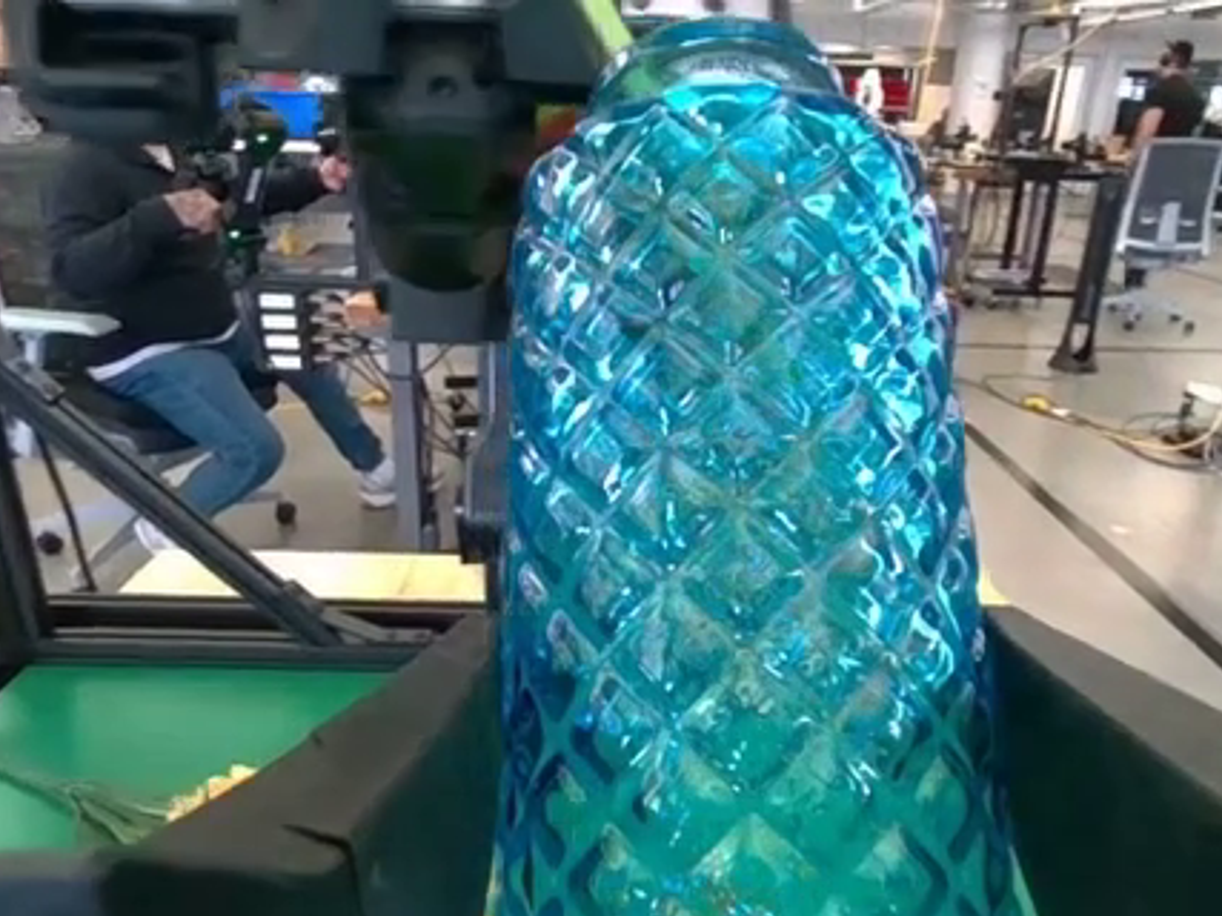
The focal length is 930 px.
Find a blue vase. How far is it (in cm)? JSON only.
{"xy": [754, 854], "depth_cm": 8.5}
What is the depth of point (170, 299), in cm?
204.5
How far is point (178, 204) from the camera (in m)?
1.901
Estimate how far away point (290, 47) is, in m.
0.194
